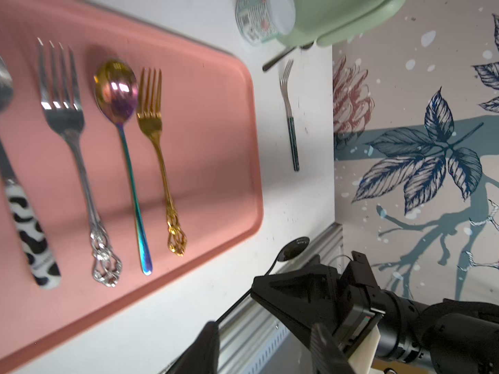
If the robot turns its camera a little to the right, does the iridescent spoon located at [117, 89] move toward the middle of the view?
A. yes
B. no
B

If the gripper slid straight sideways into the iridescent spoon located at [117, 89], which side of the iridescent spoon located at [117, 89], as the camera sees it, would not take the hit, right or left?
A. left
B. right
A

